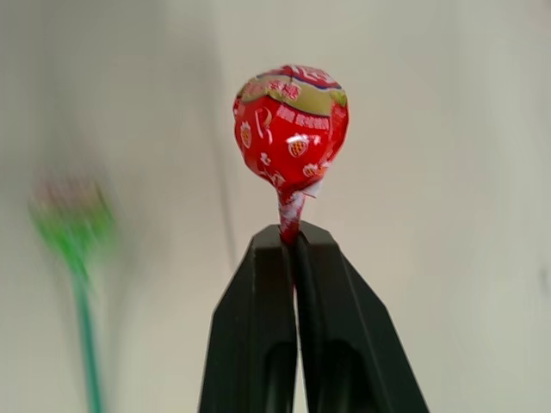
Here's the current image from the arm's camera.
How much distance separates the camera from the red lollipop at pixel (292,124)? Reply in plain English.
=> About 3.0 inches from the camera.
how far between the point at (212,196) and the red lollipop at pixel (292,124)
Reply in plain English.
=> Straight line: 3.2 inches.
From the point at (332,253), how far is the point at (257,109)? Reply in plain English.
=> Around 1.5 inches, point to point.
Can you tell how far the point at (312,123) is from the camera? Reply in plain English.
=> 3.1 inches.
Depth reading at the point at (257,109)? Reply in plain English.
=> 3.1 inches from the camera.
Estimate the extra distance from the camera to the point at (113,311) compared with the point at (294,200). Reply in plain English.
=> 2.1 inches behind.
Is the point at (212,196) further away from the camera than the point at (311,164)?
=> Yes.
